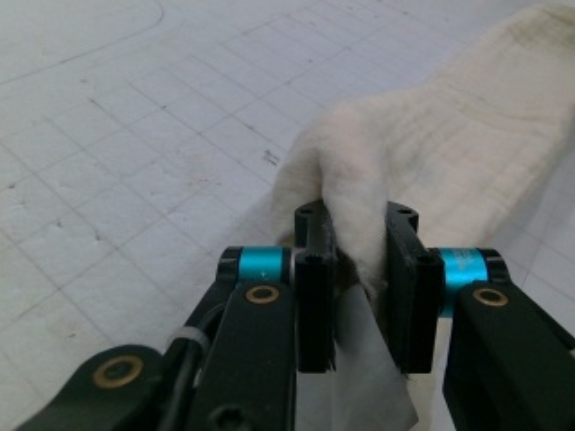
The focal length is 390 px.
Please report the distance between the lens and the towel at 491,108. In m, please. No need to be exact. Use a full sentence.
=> The range from the camera to the towel at 491,108 is 0.20 meters.
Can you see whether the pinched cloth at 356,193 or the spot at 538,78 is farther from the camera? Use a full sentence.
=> From the camera's viewpoint, the farther of the pinched cloth at 356,193 and the spot at 538,78 is the spot at 538,78.
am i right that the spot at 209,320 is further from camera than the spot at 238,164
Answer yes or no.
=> no
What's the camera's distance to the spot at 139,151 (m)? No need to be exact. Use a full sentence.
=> The distance from the camera to the spot at 139,151 comes out to 0.17 meters.
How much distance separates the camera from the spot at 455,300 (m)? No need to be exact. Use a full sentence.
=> In this image, the depth of the spot at 455,300 is roughly 0.07 meters.
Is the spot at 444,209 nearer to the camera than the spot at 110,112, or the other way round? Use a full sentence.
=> Of the spot at 444,209 and the spot at 110,112, the one nearer the lens is the spot at 444,209.
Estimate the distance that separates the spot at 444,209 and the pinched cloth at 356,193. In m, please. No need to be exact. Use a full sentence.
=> Measured in 3D, the distance from the spot at 444,209 to the pinched cloth at 356,193 is 0.08 meters.
